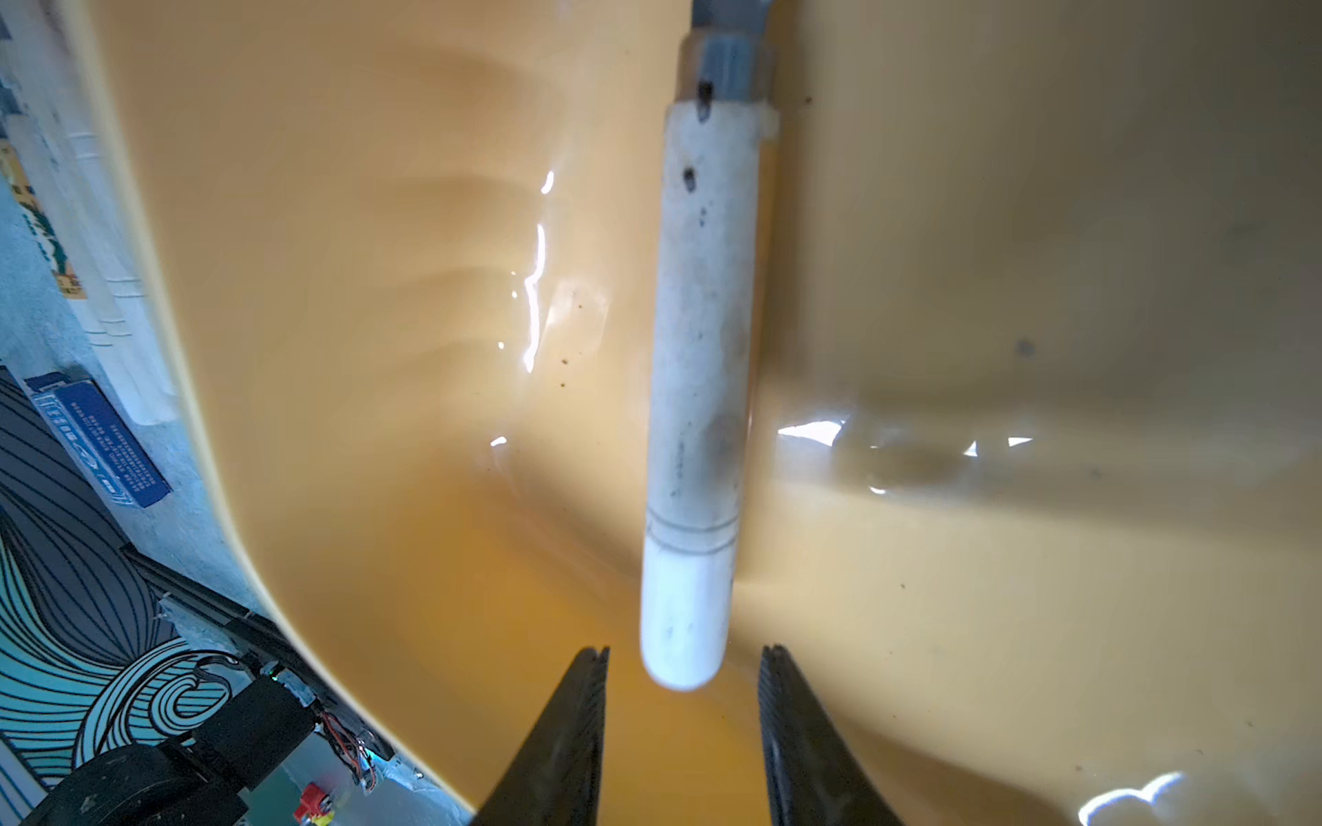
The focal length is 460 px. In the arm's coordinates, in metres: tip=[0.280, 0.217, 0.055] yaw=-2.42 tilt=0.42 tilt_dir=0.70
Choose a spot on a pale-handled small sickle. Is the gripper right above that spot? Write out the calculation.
Pale-handled small sickle: pixel (697, 400)
Spot straight below the gripper: (700, 617)
Offset right in the picture ≈ -0.003 m
Offset up in the picture ≈ 0.049 m
Picture right, in the arm's axes = (cos(yaw), sin(yaw)) = (cos(-2.42), sin(-2.42)) = (-0.751, -0.661)
Picture up, in the arm's axes = (-sin(yaw), cos(yaw)) = (0.661, -0.751)
Move = offset right · picture right + offset up · picture up = -0.003 · (-0.751, -0.661) + 0.049 · (0.661, -0.751) = (0.035, -0.035) m
Target = tip + move = (0.280, 0.217) + (0.035, -0.035) = (0.315, 0.182) m
Length of the move = √(0.035² + (-0.035)²) = 0.049 m
Lined up (within 0.02 m)? 0.049 ≥ 0.02, so no
